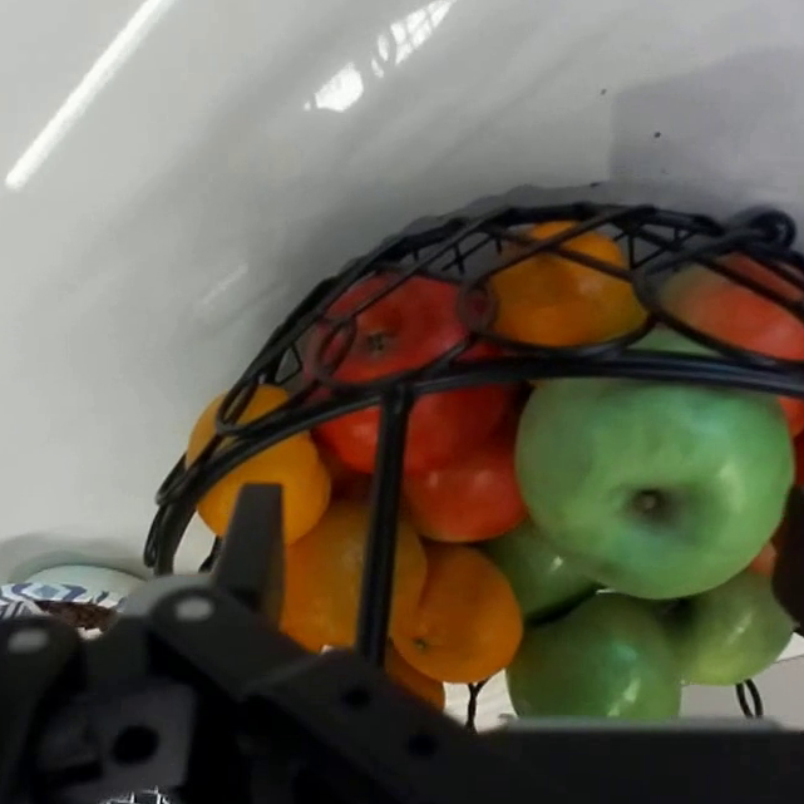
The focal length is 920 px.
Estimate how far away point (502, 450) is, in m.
0.318
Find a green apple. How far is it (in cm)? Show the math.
Location: (652, 459)
Edge pixels: (644, 597), (660, 383)
Size in pixels = √((660 - 644)² + (597 - 383)²) = 215 px
True size ≈ 5.6 cm
Distance from the camera = focal length × true size / size in pixels = 920 × 5.6 / 215 = 24.0 cm
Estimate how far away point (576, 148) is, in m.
0.302
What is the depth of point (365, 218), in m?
0.333
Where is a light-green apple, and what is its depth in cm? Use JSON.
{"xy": [730, 626], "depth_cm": 37.4}
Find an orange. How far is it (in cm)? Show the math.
Location: (457, 639)
Edge pixels: (435, 677), (489, 561)
Size in pixels = √((489 - 435)² + (677 - 561)²) = 128 px
True size ≈ 4.9 cm
Distance from the camera = focal length × true size / size in pixels = 920 × 4.9 / 128 = 35.2 cm
